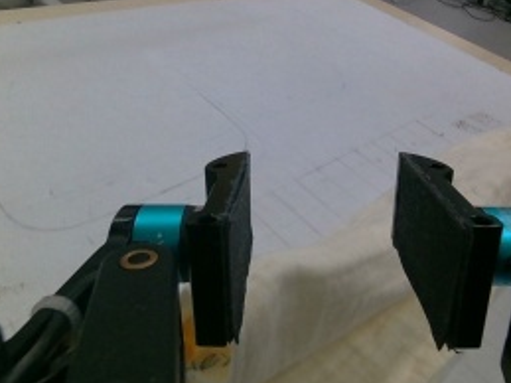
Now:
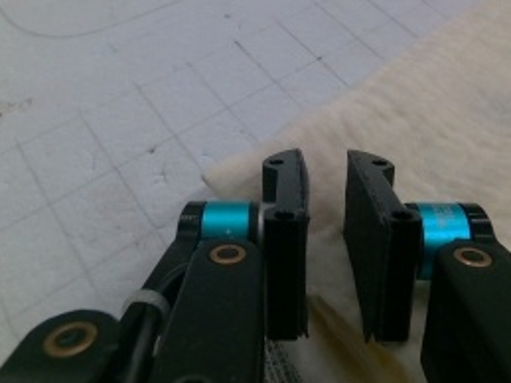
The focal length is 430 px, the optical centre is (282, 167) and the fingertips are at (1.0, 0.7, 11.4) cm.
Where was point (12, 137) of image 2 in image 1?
[6, 316]
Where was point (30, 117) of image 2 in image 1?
[22, 299]
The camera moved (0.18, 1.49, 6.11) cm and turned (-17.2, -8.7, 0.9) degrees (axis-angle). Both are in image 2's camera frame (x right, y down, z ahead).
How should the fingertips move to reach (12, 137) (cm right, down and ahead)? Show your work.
Same point in image 1: (6, 316)
Lens distortion: small
Without the rotation = (6, 316) rotated by (17.2, 8.7, -0.9) degrees = (103, 179)
Shift in x = 103 − 12 = 91 px
Pixels from centre = 103 − 282 = -179 px
Depth = (focal length × move right − pixels from centre × move ahead) ÷ shift = (430 × 0.18 − (-179) × 6.11) ÷ 91 = (77.4 − (-1093.69)) ÷ 91 = 1171.09 ÷ 91 = 12.9 cm
Right of the camera = (x − centre x) × depth ÷ focal length = (12 − 282) × 12.9 ÷ 430 = -8.1 cm
Down from the camera = (y − centre y) × depth ÷ focal length = (137 − 167) × 12.9 ÷ 430 = -0.9 cm
Offset = (right, down, depth) − fingertips = (-8.1, -0.9, 12.9) − (1.0, 0.7, 11.4) = (-9.1, -1.6, 1.5) cm
Between the fingers? no
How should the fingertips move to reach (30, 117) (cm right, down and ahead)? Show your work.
Same point in image 1: (22, 299)
Lens distortion: small
Without the rotation = (22, 299) rotated by (17.2, 8.7, -0.9) degrees = (114, 164)
Shift in x = 114 − 30 = 84 px
Pixels from centre = 114 − 282 = -168 px
Depth = (focal length × move right − pixels from centre × move ahead) ÷ shift = (430 × 0.18 − (-168) × 6.11) ÷ 84 = (77.4 − (-1026.48)) ÷ 84 = 1103.88 ÷ 84 = 13.1 cm
Right of the camera = (x − centre x) × depth ÷ focal length = (30 − 282) × 13.1 ÷ 430 = -7.7 cm
Down from the camera = (y − centre y) × depth ÷ focal length = (117 − 167) × 13.1 ÷ 430 = -1.5 cm
Offset = (right, down, depth) − fingertips = (-7.7, -1.5, 13.1) − (1.0, 0.7, 11.4) = (-8.7, -2.2, 1.7) cm
Between the fingers? no
